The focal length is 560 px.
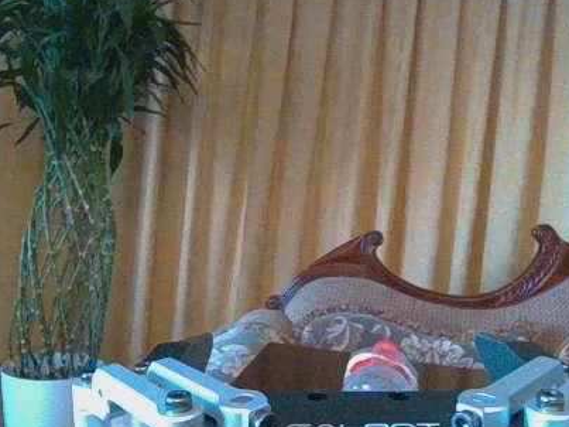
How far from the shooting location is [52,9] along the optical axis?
1742mm

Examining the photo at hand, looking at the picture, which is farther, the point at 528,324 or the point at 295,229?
the point at 295,229

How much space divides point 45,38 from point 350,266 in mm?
1189

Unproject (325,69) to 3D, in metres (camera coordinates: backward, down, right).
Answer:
(-2.433, -0.629, 0.182)

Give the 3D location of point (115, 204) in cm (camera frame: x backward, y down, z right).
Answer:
(-260.5, -4.3, -77.5)

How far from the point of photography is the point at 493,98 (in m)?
2.303

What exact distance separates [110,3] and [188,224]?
1046mm

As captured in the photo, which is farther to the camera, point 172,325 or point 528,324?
point 172,325

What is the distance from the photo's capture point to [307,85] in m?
2.450

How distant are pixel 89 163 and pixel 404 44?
4.503 ft

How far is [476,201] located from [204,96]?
4.228ft

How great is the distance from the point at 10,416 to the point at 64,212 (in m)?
0.672

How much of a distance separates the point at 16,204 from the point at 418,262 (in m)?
1.881

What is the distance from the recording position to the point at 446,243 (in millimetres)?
2357

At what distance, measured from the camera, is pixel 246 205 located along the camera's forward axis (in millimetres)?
2526

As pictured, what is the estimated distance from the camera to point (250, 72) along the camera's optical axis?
8.185ft

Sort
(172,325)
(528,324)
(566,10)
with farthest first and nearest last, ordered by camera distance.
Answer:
(172,325)
(566,10)
(528,324)

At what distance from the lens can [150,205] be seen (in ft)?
8.443

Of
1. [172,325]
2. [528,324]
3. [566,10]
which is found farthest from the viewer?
[172,325]

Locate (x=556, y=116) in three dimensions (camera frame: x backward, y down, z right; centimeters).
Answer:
(-224.4, -40.3, 113.3)

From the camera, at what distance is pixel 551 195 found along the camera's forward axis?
88.43 inches

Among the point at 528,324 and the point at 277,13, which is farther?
the point at 277,13

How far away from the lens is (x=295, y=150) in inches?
97.15
